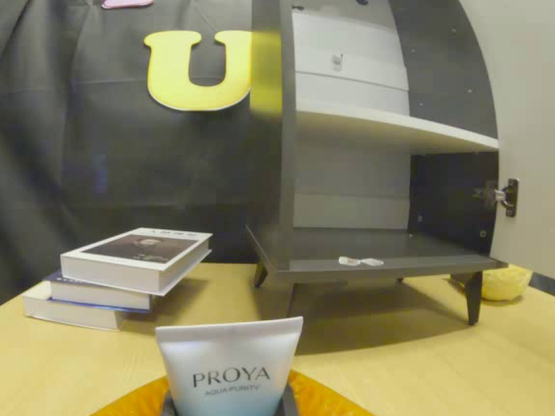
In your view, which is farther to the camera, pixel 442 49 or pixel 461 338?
pixel 442 49

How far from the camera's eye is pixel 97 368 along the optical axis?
28.1 cm

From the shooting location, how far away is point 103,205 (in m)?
0.727

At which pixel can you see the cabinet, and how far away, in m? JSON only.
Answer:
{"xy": [367, 99], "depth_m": 0.668}

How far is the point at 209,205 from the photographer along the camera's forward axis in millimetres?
801

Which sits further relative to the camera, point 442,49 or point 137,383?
point 442,49

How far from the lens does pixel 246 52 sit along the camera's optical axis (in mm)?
791

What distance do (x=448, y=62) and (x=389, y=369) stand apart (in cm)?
64.5

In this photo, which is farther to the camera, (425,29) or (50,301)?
(425,29)

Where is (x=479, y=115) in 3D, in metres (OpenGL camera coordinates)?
(0.376, 0.195, -0.452)

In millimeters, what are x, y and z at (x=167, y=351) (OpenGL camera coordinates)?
(-35, -54, -87)

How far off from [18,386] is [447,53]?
940 mm

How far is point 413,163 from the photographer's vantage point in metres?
0.676

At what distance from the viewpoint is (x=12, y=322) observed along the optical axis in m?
0.322

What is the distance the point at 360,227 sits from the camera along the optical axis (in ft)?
2.184

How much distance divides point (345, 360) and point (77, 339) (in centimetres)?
38.1

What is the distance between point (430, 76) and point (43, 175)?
1020 millimetres

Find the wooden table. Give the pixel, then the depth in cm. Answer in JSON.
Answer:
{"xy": [18, 371], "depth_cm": 22.1}

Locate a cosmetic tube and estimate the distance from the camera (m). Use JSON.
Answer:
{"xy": [228, 399], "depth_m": 0.088}

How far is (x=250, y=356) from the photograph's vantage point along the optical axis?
0.093m
